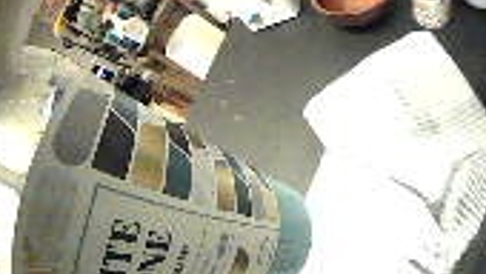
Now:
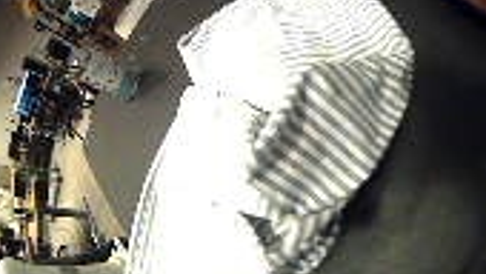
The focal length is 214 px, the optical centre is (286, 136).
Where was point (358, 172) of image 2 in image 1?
[472, 230]
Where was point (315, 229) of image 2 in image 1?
[452, 265]
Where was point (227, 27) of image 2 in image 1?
[351, 99]
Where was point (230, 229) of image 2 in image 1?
[392, 270]
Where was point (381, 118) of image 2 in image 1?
[483, 197]
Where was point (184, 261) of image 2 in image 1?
out of view
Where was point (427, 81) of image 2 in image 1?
out of view
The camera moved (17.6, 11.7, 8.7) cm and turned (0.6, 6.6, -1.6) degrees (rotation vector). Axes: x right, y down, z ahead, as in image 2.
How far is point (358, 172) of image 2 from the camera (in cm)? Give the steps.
Same point in image 1: (472, 230)
Lens distortion: too large to triangulate
Depth by eye ≈ 16.6 cm
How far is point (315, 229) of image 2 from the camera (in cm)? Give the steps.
Same point in image 1: (452, 265)
Lens distortion: too large to triangulate
Depth by eye ≈ 15.5 cm
